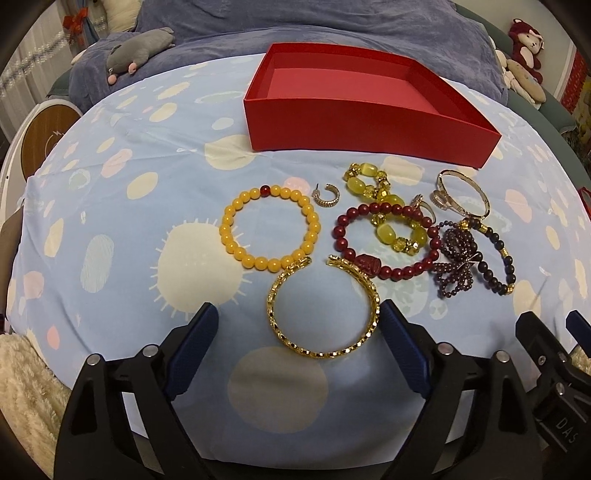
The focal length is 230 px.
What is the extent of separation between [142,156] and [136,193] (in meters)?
0.058

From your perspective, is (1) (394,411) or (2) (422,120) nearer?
(1) (394,411)

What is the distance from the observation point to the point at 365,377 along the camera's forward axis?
97mm

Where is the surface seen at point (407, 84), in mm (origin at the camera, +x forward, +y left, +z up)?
(282, -187, 260)

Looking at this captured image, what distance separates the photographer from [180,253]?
0.132 metres

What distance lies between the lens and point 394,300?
0.386ft

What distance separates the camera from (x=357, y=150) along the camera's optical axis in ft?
0.580

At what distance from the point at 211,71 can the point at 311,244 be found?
15.89 inches

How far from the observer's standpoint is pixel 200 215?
14.6 centimetres

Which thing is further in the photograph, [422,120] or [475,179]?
[475,179]

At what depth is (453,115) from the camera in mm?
203

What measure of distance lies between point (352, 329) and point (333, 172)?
0.368 feet

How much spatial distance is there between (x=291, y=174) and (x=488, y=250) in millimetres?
168

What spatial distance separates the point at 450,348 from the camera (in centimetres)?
6.6

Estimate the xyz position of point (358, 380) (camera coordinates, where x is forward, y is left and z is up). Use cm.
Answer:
(9.6, -3.1, -7.1)

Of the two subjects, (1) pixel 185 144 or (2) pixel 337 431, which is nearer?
(2) pixel 337 431

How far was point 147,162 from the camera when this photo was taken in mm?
179
